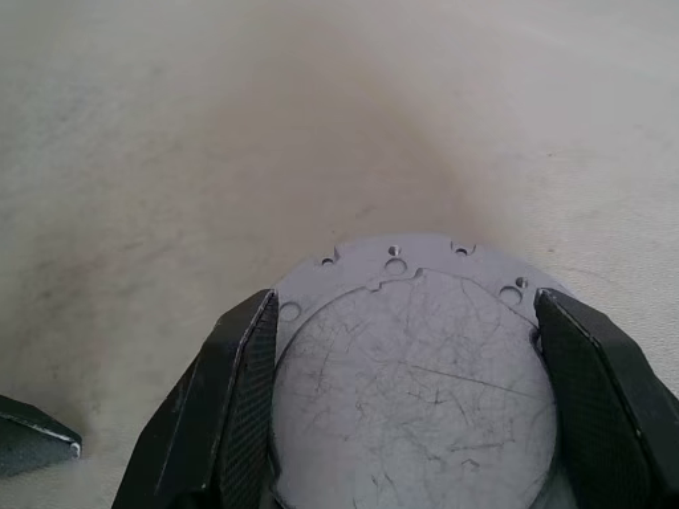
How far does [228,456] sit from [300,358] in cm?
3.1

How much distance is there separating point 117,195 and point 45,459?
8.5cm

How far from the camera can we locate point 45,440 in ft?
0.366

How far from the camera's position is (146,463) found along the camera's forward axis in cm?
6.6

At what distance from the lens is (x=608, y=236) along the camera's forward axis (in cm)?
13.2

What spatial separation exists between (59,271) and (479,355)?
0.406 ft

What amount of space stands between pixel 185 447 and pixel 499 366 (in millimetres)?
54

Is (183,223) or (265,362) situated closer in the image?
(265,362)

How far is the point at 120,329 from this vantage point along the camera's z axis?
5.38 inches

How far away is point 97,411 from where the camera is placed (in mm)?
123

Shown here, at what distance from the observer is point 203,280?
14.3 cm

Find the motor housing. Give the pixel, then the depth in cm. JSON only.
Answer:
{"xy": [415, 382], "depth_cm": 9.2}

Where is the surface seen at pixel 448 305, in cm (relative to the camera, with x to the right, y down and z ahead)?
(2.1, 1.0, 10.1)

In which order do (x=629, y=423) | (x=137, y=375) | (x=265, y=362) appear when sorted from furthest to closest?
1. (x=137, y=375)
2. (x=265, y=362)
3. (x=629, y=423)

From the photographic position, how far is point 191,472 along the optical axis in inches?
2.51

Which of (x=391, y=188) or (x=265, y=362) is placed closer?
(x=265, y=362)

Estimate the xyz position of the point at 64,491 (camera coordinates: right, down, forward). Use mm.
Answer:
(-58, 50, 113)

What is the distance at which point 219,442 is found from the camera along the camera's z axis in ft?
0.218
